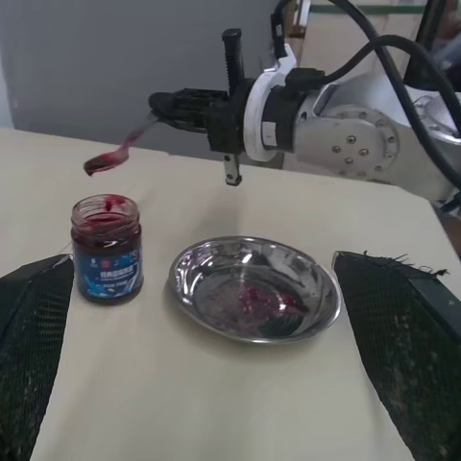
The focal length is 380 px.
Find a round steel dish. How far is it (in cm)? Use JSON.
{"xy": [250, 288], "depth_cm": 34.0}
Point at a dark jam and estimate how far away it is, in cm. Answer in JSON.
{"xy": [105, 232], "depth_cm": 28.4}
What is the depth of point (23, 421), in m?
0.067
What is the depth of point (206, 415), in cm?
23.5
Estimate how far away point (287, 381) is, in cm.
25.9
